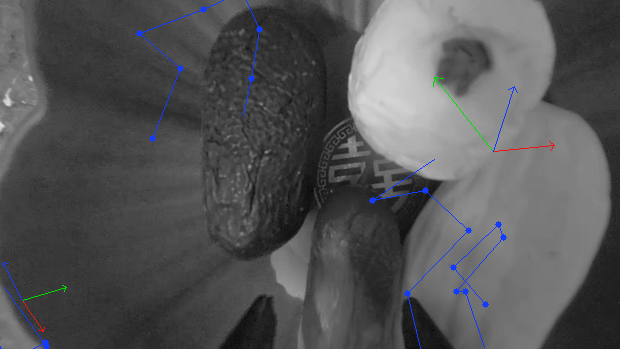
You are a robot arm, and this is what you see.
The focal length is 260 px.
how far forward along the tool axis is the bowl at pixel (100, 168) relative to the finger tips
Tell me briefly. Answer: Close to 22 mm.
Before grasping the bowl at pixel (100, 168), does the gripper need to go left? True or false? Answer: true
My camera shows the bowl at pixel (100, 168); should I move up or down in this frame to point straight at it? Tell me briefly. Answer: Up, in the image.
